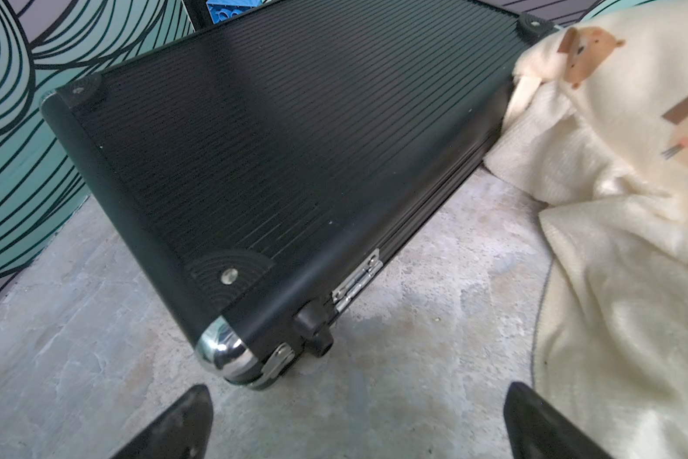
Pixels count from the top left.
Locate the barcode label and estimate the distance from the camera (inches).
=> I'd need a view that shows the barcode label, and this one doesn't.
